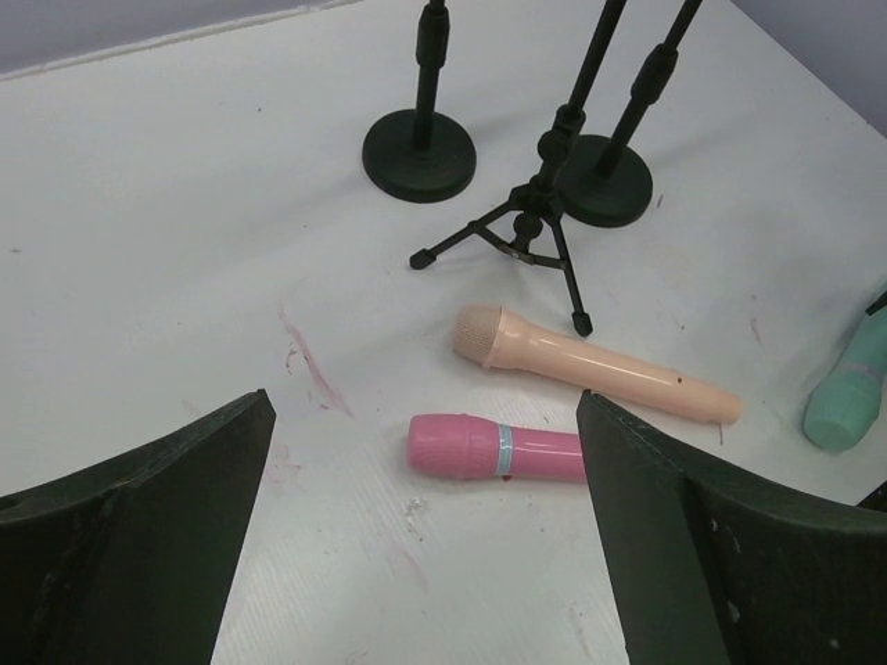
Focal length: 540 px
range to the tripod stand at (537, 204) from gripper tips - 11.5 inches
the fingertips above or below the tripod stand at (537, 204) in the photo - Below
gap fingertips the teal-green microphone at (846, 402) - 16.6 inches
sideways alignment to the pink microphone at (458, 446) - Right: 0.5 inches
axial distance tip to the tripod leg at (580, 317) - 8.7 inches
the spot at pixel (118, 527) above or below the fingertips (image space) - Below
